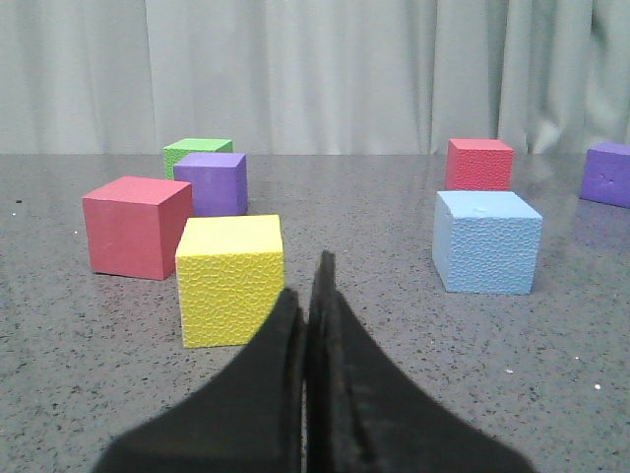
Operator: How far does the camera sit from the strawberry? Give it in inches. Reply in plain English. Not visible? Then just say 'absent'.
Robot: absent
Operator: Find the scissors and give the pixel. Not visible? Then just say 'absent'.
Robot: absent
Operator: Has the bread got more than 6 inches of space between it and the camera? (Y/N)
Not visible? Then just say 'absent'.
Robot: absent
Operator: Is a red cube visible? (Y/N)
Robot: Y
